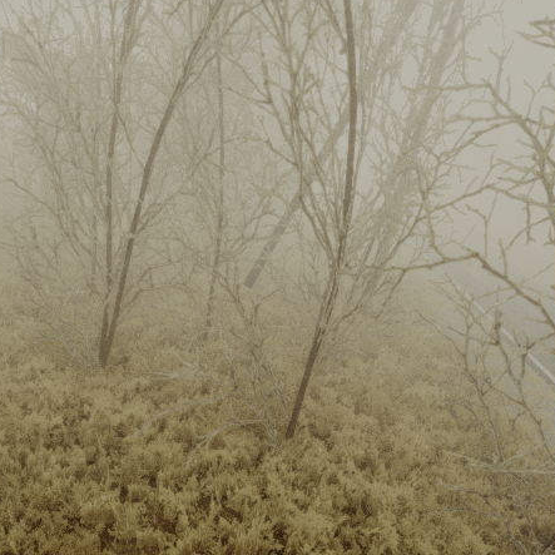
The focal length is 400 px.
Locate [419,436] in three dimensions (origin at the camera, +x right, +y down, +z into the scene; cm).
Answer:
(255, 288, 692)

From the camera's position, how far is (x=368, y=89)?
744 centimetres

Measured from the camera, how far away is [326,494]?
17.1ft

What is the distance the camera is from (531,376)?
1034cm

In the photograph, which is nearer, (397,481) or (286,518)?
(286,518)

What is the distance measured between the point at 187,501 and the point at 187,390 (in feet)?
7.13

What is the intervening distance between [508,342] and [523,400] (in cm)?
875

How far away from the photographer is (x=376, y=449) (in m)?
6.44

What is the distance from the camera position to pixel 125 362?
783cm

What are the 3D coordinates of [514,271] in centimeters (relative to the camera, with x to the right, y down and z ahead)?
(1377, -25, 2319)

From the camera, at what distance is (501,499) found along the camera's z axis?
612 cm

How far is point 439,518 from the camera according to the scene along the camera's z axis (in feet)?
16.9

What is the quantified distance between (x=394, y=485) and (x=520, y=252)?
100ft

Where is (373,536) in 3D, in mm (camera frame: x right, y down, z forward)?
(1236, 3323, 4803)

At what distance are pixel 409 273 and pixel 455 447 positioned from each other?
1024cm

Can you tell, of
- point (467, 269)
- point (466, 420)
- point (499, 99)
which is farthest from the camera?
point (467, 269)

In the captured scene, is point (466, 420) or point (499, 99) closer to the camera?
point (499, 99)

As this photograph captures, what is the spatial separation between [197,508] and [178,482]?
16.8 inches

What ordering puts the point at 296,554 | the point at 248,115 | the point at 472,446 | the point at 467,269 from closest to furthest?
the point at 296,554 < the point at 472,446 < the point at 248,115 < the point at 467,269

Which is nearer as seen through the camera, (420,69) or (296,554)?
(296,554)

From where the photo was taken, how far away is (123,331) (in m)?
8.48
